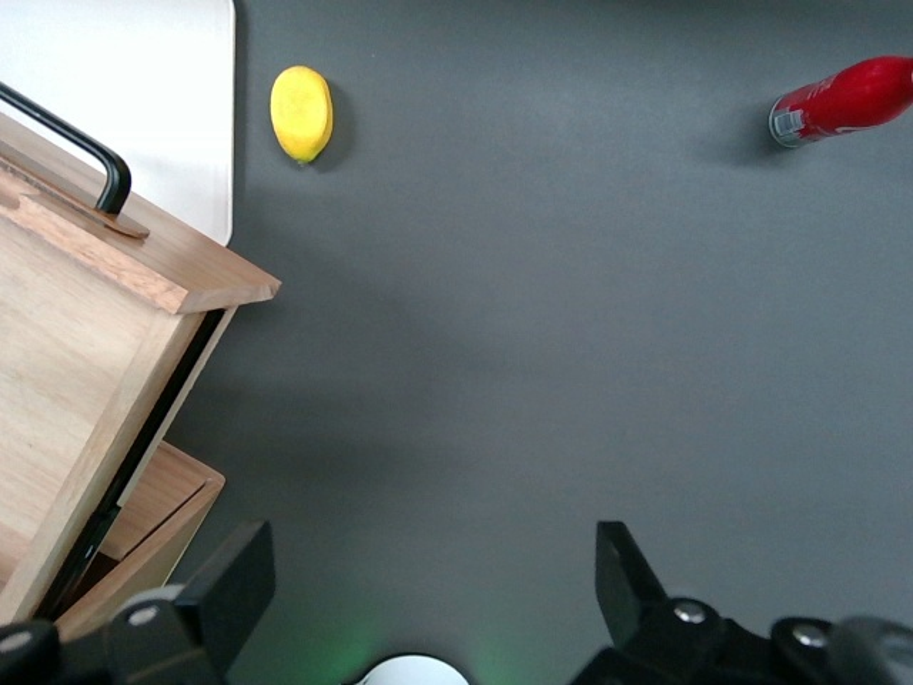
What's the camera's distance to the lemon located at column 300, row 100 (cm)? around 50.5 cm
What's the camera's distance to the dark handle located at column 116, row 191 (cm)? around 30.7 cm
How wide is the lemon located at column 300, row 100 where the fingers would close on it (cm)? around 5.6 cm
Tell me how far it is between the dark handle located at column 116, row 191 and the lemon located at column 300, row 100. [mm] around 247 mm
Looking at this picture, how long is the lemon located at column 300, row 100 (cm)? around 8.5 cm
